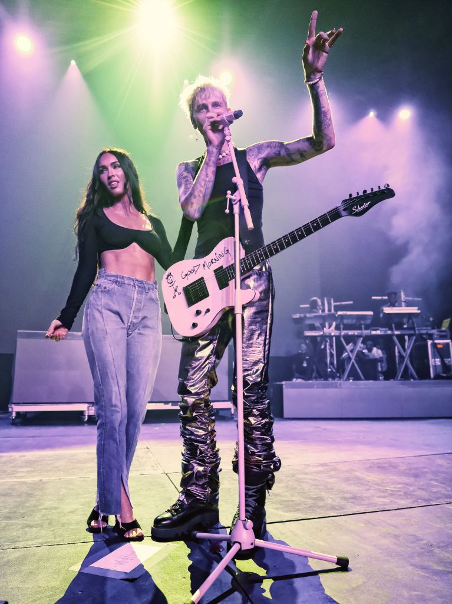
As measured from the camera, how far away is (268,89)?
916cm

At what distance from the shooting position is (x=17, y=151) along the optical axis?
25.1 feet

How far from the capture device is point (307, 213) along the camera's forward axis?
941 cm

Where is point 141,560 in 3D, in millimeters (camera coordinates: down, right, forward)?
(991, -326, 1532)

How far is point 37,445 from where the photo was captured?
419 cm

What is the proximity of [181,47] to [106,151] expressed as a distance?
7538mm

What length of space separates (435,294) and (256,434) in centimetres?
941

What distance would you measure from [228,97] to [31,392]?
536 centimetres

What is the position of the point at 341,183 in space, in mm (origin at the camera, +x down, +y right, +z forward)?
(-2876, 2798, 9656)

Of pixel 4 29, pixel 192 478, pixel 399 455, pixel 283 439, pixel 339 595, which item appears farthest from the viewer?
pixel 4 29

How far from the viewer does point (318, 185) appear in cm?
956

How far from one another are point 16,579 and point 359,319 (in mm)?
7502

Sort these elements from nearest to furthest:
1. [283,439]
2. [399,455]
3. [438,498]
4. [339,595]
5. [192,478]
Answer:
[339,595]
[192,478]
[438,498]
[399,455]
[283,439]

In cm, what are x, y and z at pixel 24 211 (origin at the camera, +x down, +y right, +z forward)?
(-172, -384, 759)

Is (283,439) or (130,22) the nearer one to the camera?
(283,439)

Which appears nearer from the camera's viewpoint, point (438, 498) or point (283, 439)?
point (438, 498)

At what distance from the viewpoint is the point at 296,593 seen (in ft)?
4.23

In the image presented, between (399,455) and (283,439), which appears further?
(283,439)

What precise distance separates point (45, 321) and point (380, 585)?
7381 millimetres

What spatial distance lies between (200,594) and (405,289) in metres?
9.85

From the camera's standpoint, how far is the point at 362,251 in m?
9.79

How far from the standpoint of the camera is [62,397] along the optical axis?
5.96 m

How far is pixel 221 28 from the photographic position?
8070mm
